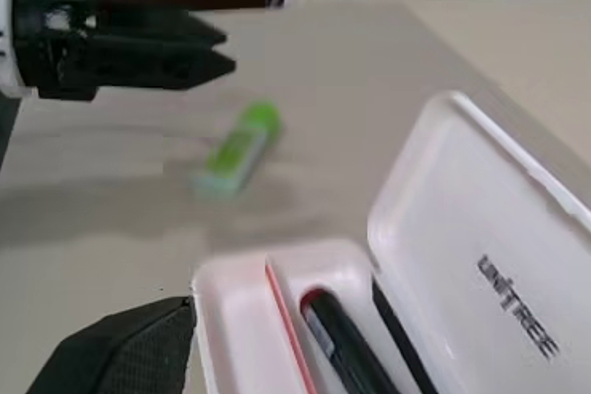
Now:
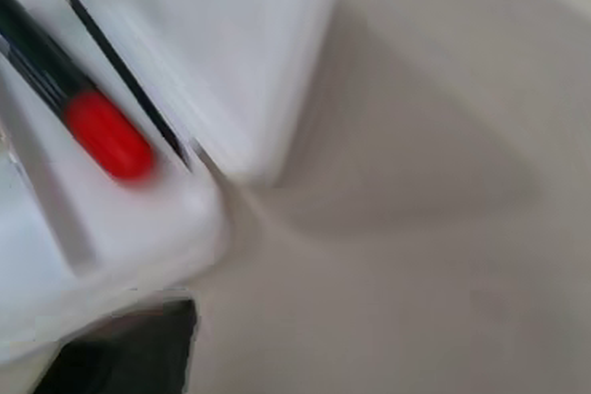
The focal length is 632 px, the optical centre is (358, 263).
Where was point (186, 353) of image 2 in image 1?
on the gripper
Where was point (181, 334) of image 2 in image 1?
on the gripper
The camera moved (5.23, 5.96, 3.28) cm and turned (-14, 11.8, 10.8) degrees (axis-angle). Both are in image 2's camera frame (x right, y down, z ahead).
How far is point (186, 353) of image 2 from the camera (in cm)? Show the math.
In image 1: it moves with the camera, so can't triangulate
Depth by eye ≈ 9.9 cm
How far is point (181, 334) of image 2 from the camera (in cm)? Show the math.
In image 1: it moves with the camera, so can't triangulate
Depth by eye ≈ 9.7 cm
